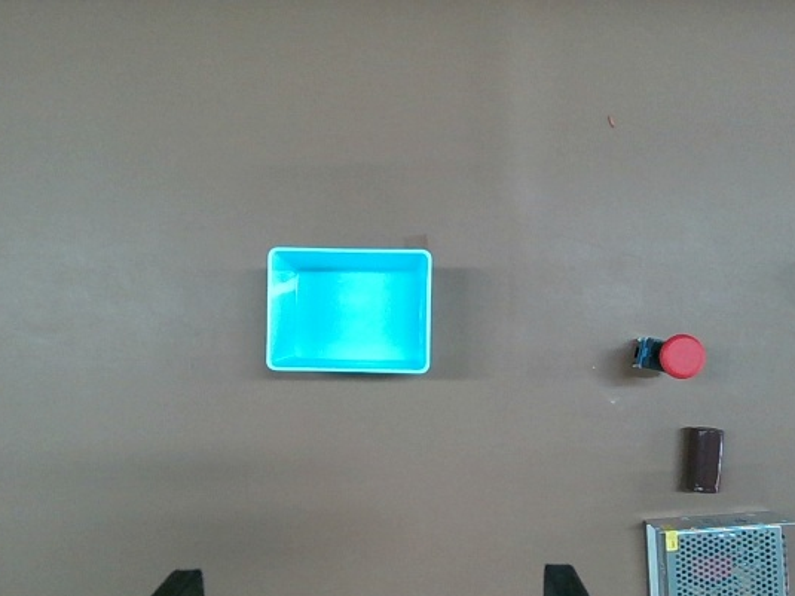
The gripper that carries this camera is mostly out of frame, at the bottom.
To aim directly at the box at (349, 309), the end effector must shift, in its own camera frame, up.
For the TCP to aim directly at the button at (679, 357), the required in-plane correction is 24.2 centimetres right and 3.7 centimetres up.
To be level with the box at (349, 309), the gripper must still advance 42.1 centimetres.
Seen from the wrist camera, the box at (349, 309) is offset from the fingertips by 5.4 centimetres left.
